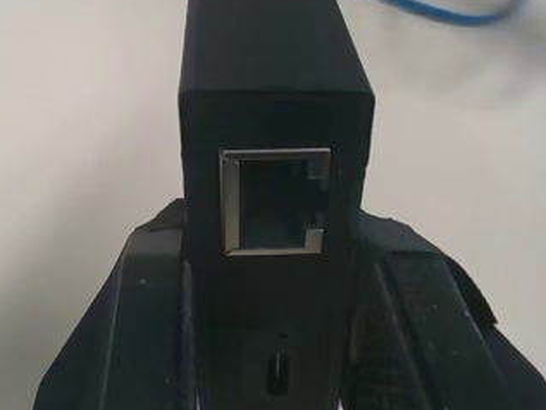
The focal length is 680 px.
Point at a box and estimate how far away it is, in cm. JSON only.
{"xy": [274, 200], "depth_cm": 7.4}
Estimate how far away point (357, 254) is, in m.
0.082
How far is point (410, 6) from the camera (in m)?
0.350
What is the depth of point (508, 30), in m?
0.371
